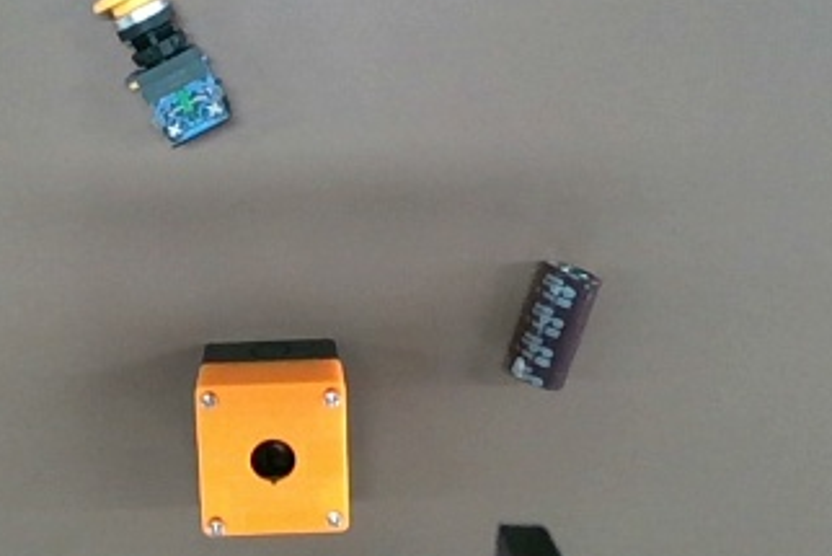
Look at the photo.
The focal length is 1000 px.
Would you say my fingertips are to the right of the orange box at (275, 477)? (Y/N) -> N
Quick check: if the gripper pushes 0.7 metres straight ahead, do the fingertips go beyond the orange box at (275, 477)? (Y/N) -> Y
